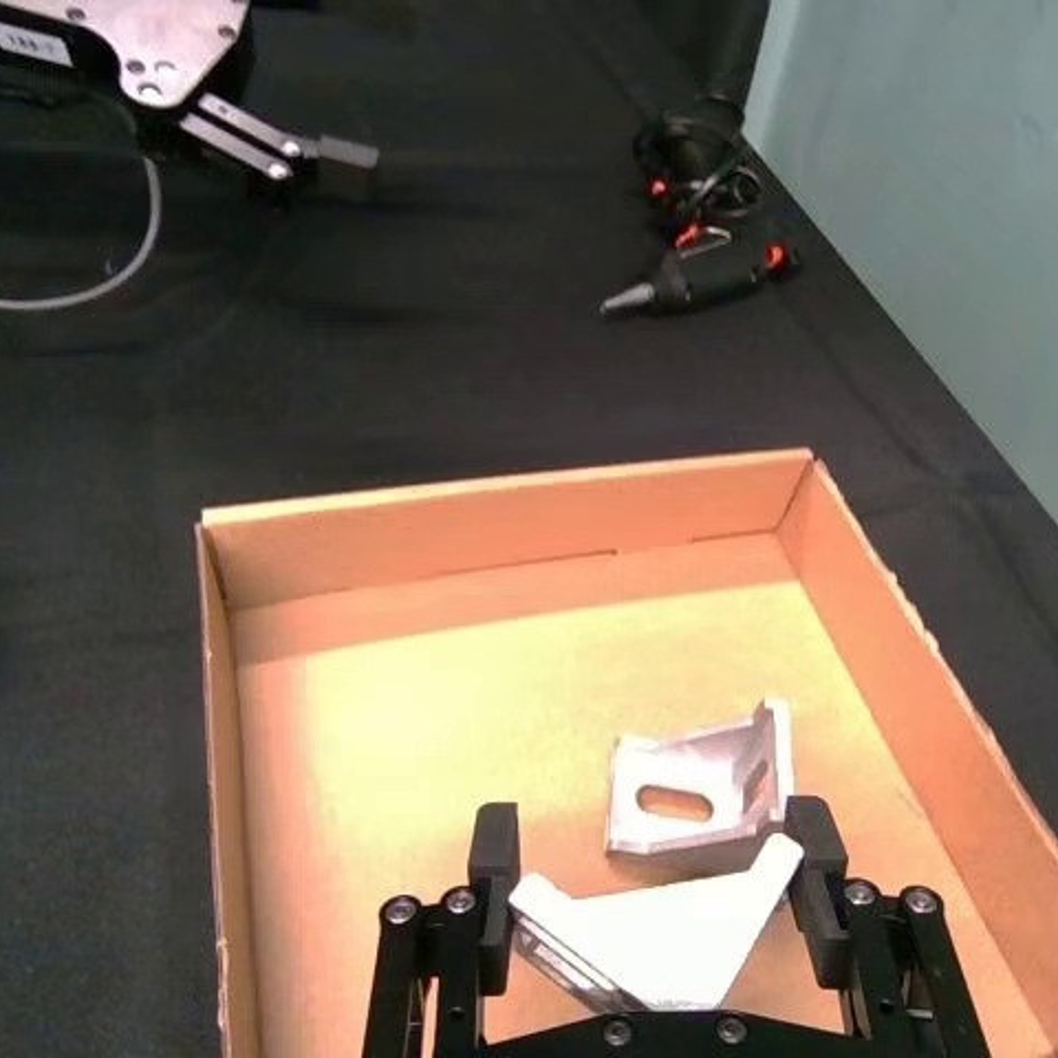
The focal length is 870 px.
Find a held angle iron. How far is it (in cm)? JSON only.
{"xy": [644, 940], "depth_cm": 13.6}
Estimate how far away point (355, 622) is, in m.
0.275
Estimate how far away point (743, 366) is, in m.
0.401
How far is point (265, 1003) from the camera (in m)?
0.206
